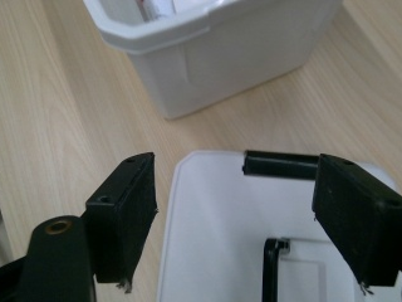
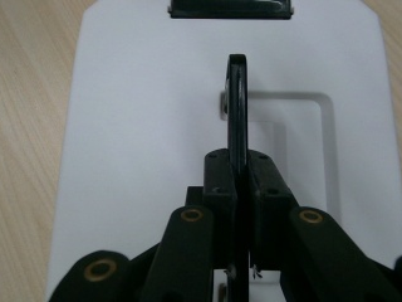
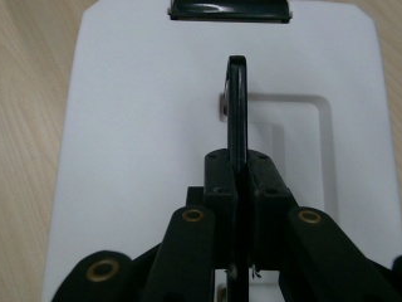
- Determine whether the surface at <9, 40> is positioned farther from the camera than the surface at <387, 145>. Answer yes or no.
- Yes
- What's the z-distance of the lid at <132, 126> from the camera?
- 0.128 m
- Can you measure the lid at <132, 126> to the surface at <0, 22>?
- 0.199 m
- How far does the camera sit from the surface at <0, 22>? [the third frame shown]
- 0.233 m
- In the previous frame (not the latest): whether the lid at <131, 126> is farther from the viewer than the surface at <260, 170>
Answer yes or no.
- Yes
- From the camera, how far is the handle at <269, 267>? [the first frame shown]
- 0.190 m
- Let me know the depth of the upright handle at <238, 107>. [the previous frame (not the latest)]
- 0.095 m
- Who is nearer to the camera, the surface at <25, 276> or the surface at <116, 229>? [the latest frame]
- The surface at <116, 229>
